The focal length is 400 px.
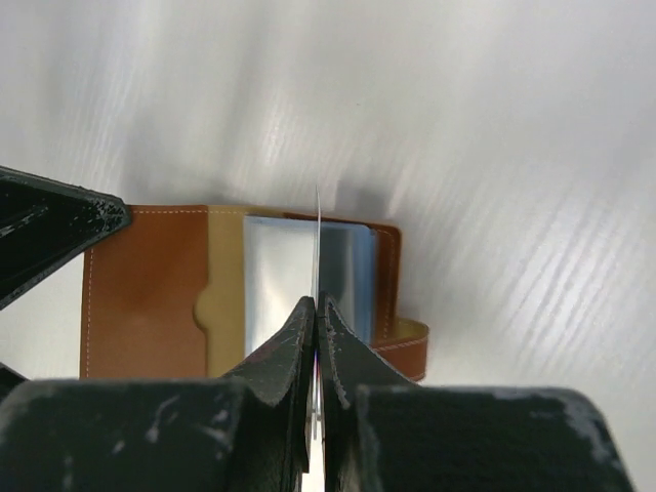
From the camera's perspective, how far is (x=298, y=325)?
11.0 centimetres

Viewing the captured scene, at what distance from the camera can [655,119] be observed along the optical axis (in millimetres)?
149

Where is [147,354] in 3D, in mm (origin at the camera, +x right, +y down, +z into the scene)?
(-93, 54, 205)

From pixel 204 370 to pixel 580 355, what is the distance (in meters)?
0.179

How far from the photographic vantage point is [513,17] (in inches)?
6.17

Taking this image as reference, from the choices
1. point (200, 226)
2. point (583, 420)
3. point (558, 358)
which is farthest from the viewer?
point (200, 226)

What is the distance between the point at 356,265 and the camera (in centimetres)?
17.5

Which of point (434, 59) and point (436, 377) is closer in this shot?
point (434, 59)

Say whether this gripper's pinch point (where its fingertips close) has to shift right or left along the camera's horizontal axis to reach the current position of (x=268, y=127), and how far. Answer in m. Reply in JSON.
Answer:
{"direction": "left", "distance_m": 0.025}

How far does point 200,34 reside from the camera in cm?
19.7

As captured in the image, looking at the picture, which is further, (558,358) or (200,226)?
(200,226)

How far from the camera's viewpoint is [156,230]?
0.650ft

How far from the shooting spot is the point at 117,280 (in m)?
0.196

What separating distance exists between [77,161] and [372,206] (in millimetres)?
176

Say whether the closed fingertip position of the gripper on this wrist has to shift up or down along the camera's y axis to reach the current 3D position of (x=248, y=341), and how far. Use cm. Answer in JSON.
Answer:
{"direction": "down", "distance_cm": 2.8}

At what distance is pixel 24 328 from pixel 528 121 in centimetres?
32.4

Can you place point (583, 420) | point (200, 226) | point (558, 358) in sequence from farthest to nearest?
point (200, 226)
point (558, 358)
point (583, 420)

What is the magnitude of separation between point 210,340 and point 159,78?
139mm

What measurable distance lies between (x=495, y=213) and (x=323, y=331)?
0.341 ft

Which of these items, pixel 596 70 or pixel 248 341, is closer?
pixel 596 70

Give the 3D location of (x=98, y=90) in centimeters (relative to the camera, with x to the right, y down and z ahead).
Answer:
(-12.7, -8.8, 22.0)

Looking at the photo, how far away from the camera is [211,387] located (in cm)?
3.4

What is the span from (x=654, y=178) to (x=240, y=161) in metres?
0.177

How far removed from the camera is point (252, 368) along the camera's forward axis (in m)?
0.082

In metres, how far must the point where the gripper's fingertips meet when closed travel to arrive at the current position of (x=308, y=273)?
0.039

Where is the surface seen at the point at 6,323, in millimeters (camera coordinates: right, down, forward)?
(-221, 51, 273)

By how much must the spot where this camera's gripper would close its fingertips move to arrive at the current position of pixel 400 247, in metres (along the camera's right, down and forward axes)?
(0.037, -0.021, 0.035)
